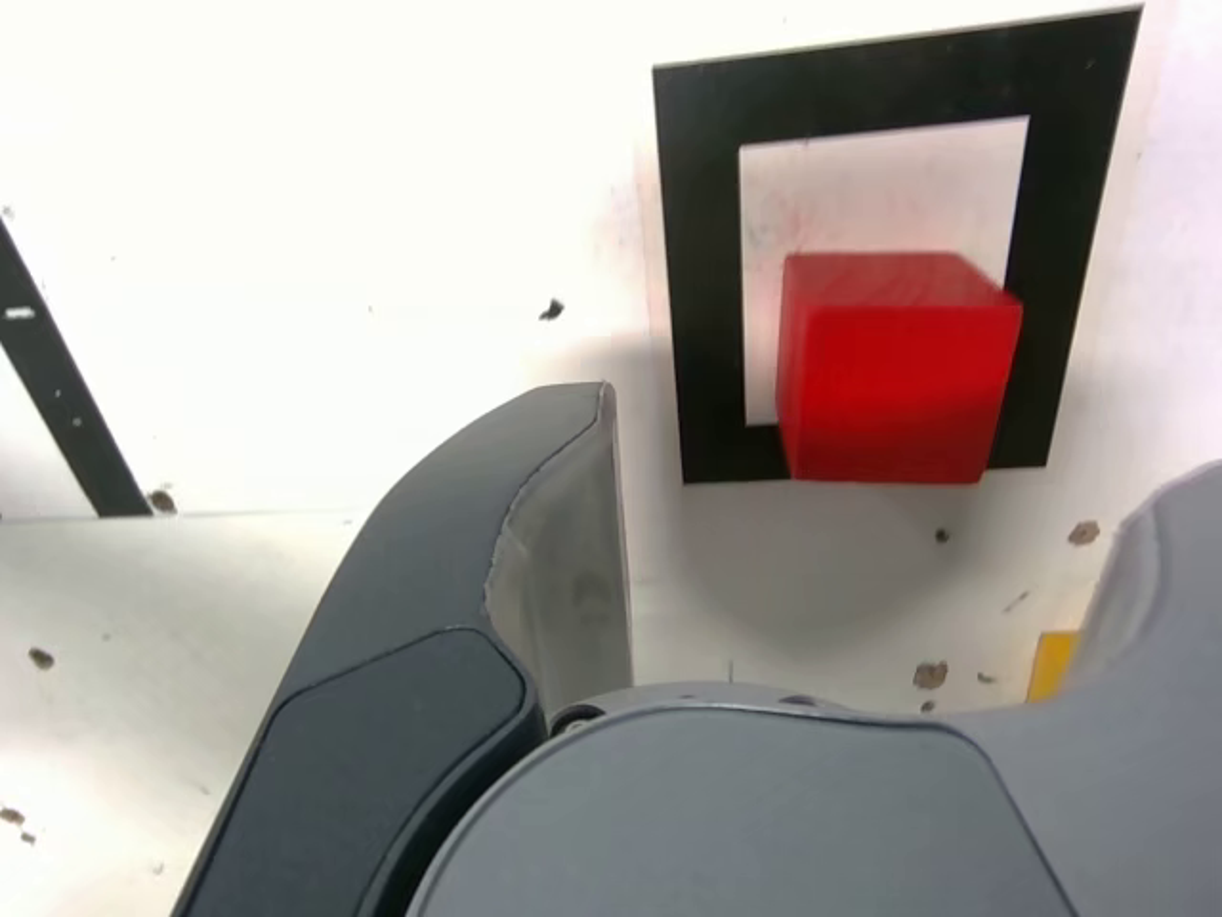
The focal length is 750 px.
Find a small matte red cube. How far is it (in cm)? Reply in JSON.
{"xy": [898, 342], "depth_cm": 14.5}
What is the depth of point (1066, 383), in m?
0.187
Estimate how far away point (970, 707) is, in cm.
24.5
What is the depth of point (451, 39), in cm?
16.2
